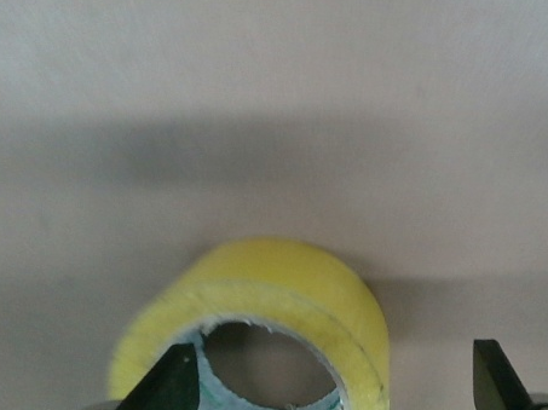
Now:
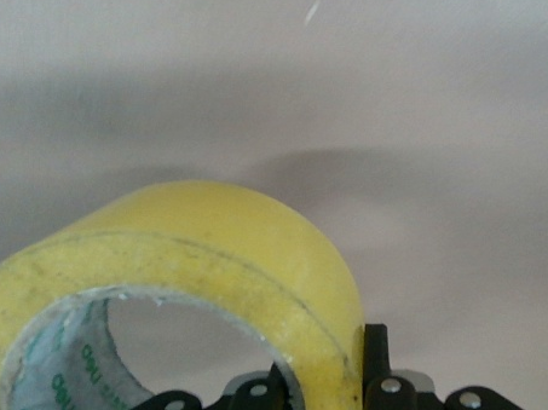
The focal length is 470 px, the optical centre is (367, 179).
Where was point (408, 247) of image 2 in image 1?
[528, 245]
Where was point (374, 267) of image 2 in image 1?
[488, 265]
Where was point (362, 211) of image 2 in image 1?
[481, 199]
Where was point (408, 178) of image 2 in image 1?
[535, 166]
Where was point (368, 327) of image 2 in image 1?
on the gripper
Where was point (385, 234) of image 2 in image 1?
[504, 227]
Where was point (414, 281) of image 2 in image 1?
[531, 285]
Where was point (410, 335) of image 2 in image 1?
[521, 348]
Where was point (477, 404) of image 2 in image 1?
on the gripper
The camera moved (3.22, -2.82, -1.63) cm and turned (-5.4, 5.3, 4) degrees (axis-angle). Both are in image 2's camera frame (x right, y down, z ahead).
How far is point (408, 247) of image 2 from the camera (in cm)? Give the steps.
Match in image 1: (528, 245)
Lens distortion: small
Without the rotation = (528, 245) rotated by (5.4, -5.3, -4) degrees = (482, 190)
Parallax in x = 482 − 408 = 74 px
Pixels from centre = 482 − 367 = 115 px
Depth = (focal length × move right − pixels from centre × move ahead) / parallax = (470 × 3.22 − 115 × (-1.63)) / 74 = (1513.4 − (-187.45)) / 74 = 1700.85 / 74 = 23.0 cm
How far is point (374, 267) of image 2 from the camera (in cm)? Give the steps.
Match in image 1: (488, 265)
Lens distortion: small
Without the rotation = (488, 265) rotated by (5.4, -5.3, -4) degrees = (445, 212)
Parallax in x = 445 − 374 = 71 px
Pixels from centre = 445 − 367 = 78 px
Depth = (focal length × move right − pixels from centre × move ahead) / parallax = (470 × 3.22 − 78 × (-1.63)) / 71 = (1513.4 − (-127.14)) / 71 = 1640.54 / 71 = 23.1 cm
